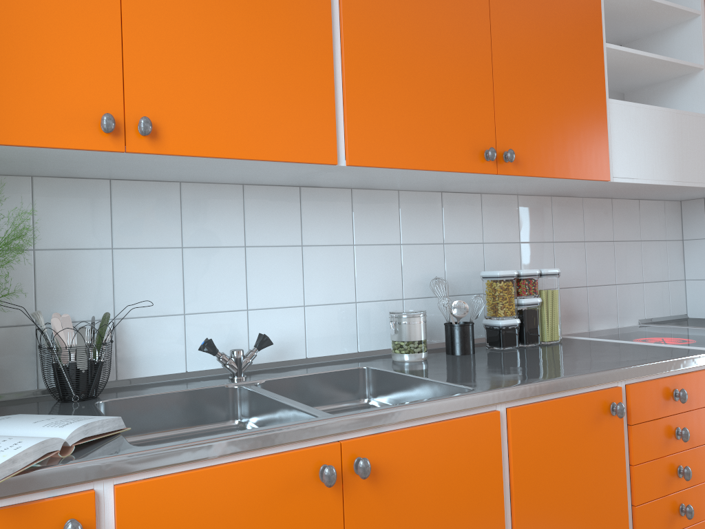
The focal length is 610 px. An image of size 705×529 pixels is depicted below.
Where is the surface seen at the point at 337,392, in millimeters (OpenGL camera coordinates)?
(8, -384, -1732)

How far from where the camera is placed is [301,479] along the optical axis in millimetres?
1120

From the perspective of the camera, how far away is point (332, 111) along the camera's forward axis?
5.08 ft

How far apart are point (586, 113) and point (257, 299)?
1.24 m

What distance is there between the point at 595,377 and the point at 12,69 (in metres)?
1.49

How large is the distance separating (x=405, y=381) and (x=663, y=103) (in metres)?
1.79

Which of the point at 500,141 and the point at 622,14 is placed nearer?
the point at 500,141

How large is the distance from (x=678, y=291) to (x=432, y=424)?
211 centimetres

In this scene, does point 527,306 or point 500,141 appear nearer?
point 500,141

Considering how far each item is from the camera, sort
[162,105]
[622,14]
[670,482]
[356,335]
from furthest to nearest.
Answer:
[622,14] > [356,335] > [670,482] > [162,105]

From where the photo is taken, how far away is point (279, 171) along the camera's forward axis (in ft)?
5.27

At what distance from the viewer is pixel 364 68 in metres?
1.60

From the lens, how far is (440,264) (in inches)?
84.8

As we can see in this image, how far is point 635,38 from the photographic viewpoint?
2634 millimetres

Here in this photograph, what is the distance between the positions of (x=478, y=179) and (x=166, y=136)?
39.2 inches

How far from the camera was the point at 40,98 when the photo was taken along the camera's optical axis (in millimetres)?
1218

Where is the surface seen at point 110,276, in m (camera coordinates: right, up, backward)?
(-0.59, -0.05, -1.61)

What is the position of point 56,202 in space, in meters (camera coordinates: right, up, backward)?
(-0.71, 0.14, -1.55)

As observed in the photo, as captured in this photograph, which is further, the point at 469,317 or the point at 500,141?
the point at 469,317

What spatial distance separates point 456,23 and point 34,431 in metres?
1.49

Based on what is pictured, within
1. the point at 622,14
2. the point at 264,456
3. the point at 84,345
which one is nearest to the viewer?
the point at 264,456

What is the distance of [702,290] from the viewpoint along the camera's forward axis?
9.16ft

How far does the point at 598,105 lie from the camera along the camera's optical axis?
2.06 metres
